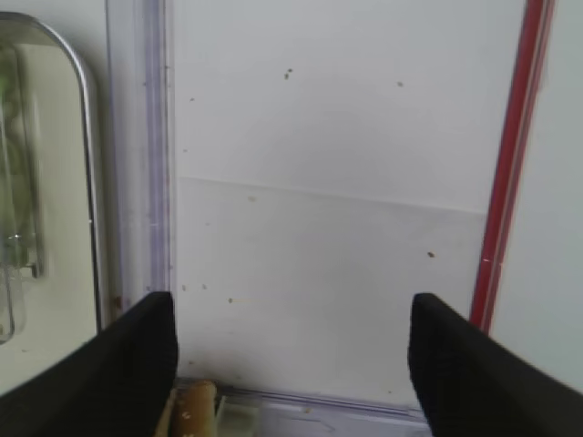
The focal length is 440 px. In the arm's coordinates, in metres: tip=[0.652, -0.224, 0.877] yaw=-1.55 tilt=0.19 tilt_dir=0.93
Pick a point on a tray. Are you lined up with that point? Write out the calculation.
Tray: pixel (87, 137)
Where the gripper would land: (324, 218)
Offset right in the image ≈ -0.113 m
Offset up in the image ≈ 0.038 m
Image right, in the arm's axes = (cos(yaw), sin(yaw)) = (cos(-1.55), sin(-1.55)) = (0.021, -1.000)
Image up, in the arm's axes = (-sin(yaw), cos(yaw)) = (1.000, 0.021)
Move = offset right × image right + offset up × image up = -0.113 × (0.021, -1.000) + 0.038 × (1.000, 0.021) = (0.036, 0.114) m
New position = tip + move = (0.652, -0.224) + (0.036, 0.114) = (0.688, -0.110) m
Length of the move = √(0.036² + 0.114²) = 0.120 m
Lined up (within 0.02 m)? 0.120 ≥ 0.02, so no
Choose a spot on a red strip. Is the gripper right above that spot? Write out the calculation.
Red strip: pixel (505, 181)
Where the gripper would land: (324, 218)
Offset right in the image ≈ 0.081 m
Offset up in the image ≈ 0.021 m
Image right, in the arm's axes = (cos(yaw), sin(yaw)) = (cos(-1.55), sin(-1.55)) = (0.021, -1.000)
Image up, in the arm's axes = (-sin(yaw), cos(yaw)) = (1.000, 0.021)
Move = offset right × image right + offset up × image up = 0.081 × (0.021, -1.000) + 0.021 × (1.000, 0.021) = (0.023, -0.081) m
New position = tip + move = (0.652, -0.224) + (0.023, -0.081) = (0.675, -0.305) m
Length of the move = √(0.023² + (-0.081)²) = 0.084 m
Lined up (within 0.02 m)? 0.084 ≥ 0.02, so no
